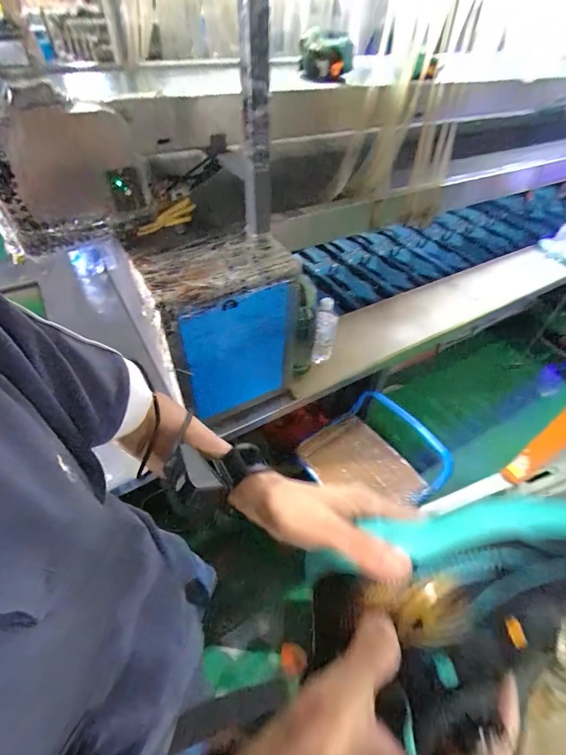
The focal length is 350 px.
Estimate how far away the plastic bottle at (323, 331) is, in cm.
98.3
